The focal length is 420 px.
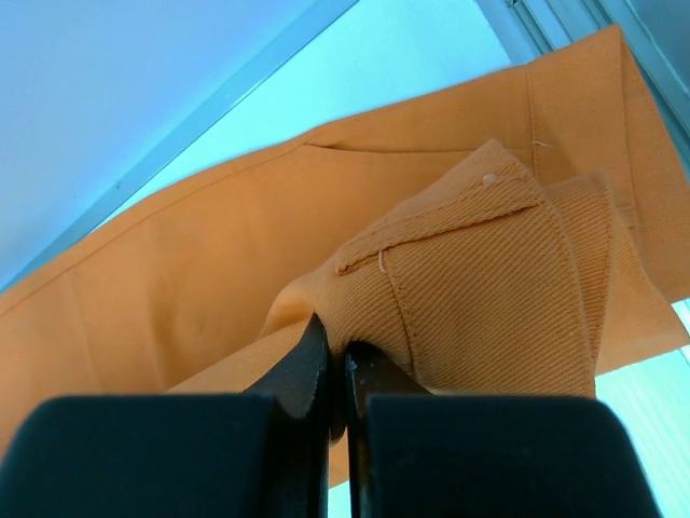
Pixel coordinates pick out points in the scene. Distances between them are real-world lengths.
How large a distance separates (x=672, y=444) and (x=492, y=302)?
0.179 meters

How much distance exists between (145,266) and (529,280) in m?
0.352

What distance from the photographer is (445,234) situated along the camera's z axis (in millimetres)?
114

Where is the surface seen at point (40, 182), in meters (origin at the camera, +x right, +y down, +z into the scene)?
(-0.276, -0.070, 0.381)

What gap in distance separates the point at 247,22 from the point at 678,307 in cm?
33.0

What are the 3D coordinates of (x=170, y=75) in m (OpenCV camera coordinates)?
(-0.135, -0.145, 0.329)

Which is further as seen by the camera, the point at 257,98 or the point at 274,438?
the point at 257,98

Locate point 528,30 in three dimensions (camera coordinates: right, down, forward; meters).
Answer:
(0.111, -0.137, 0.249)

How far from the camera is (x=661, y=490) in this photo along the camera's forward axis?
214 mm

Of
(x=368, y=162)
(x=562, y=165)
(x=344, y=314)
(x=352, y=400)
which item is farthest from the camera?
(x=368, y=162)

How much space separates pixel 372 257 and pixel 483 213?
0.032m

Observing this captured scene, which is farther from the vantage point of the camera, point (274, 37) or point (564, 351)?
point (274, 37)

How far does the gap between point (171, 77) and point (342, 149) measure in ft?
0.511

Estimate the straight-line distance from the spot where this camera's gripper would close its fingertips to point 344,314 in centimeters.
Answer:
3.9

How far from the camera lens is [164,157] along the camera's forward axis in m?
0.383

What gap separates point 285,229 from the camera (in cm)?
30.9

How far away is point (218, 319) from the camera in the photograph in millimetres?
341

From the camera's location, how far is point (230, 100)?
0.347 metres

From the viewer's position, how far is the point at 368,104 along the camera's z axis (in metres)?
0.290

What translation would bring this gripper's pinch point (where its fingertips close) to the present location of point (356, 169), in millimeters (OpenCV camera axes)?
(11, -81, 136)

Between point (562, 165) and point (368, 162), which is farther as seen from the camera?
point (368, 162)

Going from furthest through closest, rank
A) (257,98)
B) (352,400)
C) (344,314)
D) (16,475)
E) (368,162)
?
1. (257,98)
2. (368,162)
3. (344,314)
4. (352,400)
5. (16,475)

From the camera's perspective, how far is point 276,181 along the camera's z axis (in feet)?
1.033

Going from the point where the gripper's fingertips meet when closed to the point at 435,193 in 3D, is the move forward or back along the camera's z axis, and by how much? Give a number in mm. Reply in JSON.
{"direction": "back", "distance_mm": 28}

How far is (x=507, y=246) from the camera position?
0.370 feet

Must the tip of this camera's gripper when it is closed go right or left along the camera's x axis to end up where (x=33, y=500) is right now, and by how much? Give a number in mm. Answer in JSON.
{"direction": "left", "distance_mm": 20}

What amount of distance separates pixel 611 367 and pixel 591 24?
0.615 ft
